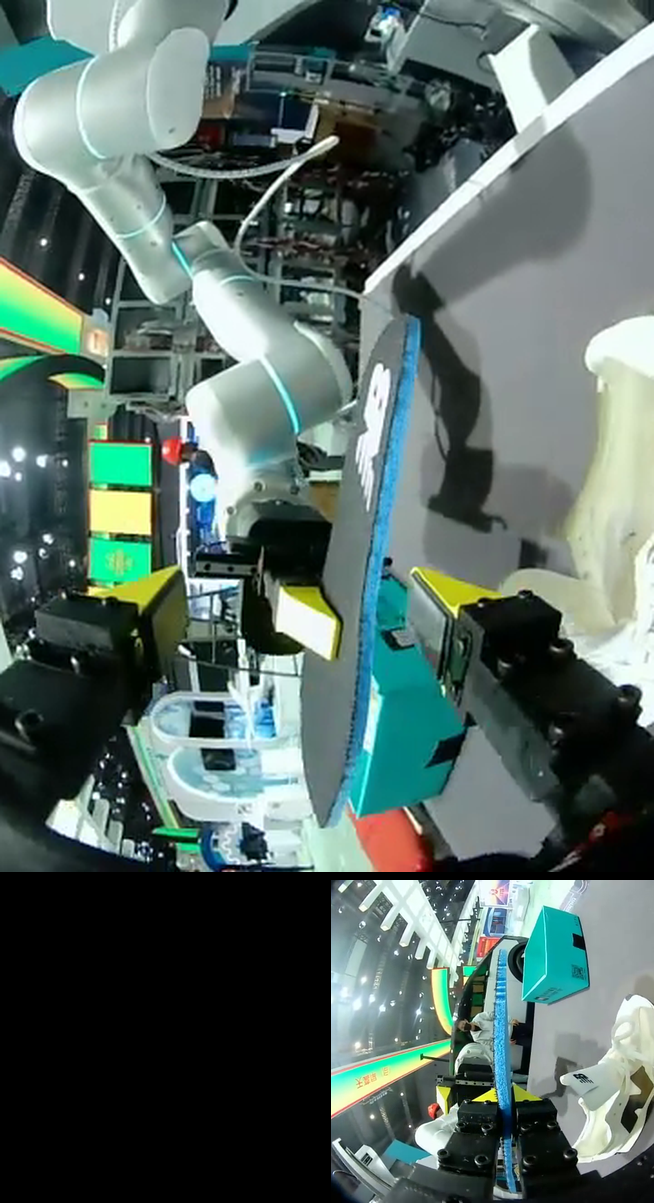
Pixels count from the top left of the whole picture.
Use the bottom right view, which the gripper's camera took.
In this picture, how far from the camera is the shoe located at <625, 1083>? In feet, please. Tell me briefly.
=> Somewhere near 0.4 feet.
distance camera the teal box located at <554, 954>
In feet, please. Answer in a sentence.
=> The camera is 1.0 feet from the teal box located at <554, 954>.
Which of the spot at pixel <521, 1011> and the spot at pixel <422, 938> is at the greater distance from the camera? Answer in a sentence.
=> That would be the spot at pixel <422, 938>.
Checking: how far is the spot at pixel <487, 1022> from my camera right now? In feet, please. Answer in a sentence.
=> The spot at pixel <487, 1022> sits about 8.5 feet away.
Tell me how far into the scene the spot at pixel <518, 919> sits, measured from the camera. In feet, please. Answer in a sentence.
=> The camera is 13.5 feet from the spot at pixel <518, 919>.
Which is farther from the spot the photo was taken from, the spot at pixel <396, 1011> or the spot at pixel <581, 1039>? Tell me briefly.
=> the spot at pixel <396, 1011>
